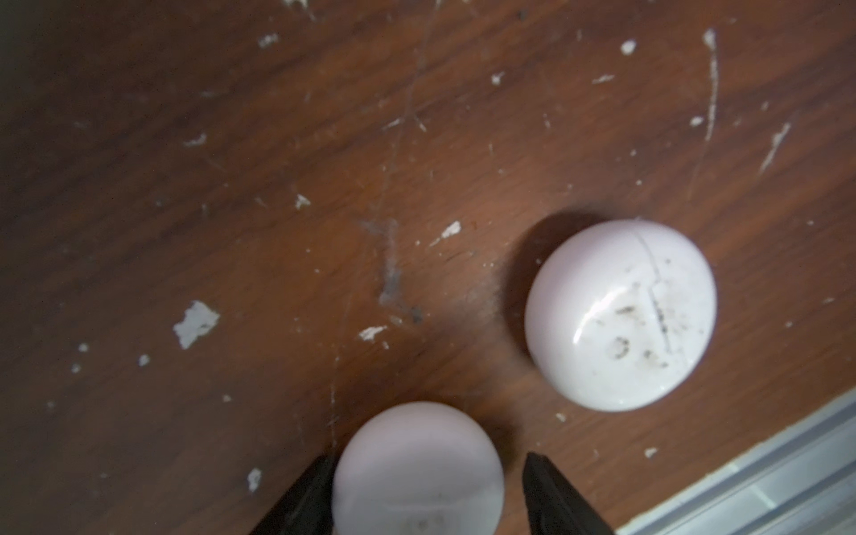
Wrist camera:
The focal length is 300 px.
To bring the fingertips to the scuffed case seen at (620, 315), the gripper must move 4.6cm to the right, 5.0cm up and 0.2cm back.
Distance from the fingertips to the blurred case seen at (417, 468): 2.0cm.
